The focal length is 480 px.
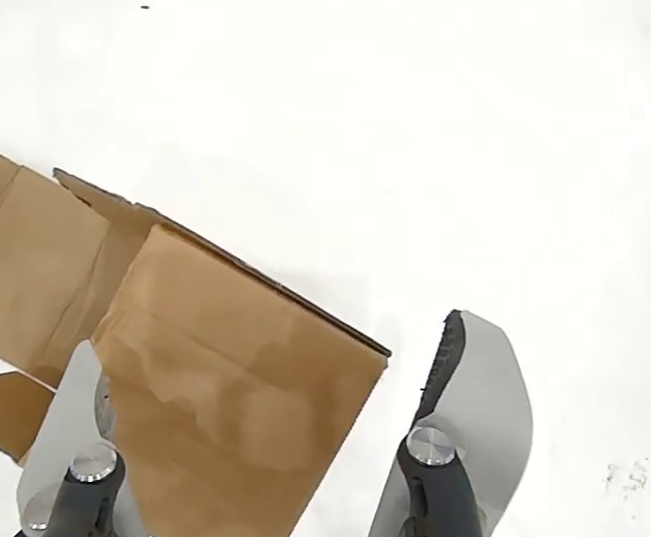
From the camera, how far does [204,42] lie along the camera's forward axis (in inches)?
8.89

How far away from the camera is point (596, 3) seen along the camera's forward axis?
0.264 metres

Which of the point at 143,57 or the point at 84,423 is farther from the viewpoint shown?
the point at 143,57

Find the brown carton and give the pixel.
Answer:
[229,419]

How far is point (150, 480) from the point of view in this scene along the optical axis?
0.391 ft

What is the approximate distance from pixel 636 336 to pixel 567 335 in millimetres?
39

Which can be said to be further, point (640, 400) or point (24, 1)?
point (640, 400)

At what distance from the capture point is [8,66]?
209 millimetres

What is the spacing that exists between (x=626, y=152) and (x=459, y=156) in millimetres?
90

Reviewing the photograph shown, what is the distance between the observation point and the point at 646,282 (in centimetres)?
25.4

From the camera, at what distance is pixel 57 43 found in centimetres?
21.4

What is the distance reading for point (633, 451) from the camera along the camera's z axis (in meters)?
0.245

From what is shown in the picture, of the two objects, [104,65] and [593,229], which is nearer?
[104,65]

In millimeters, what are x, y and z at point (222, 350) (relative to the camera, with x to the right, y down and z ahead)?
(-29, 22, 120)

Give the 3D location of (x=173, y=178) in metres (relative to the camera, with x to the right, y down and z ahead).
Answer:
(-0.072, -0.038, 0.217)

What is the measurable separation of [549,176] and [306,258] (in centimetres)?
12.8

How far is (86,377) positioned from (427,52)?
0.215 metres

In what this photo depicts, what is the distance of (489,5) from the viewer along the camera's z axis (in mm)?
253
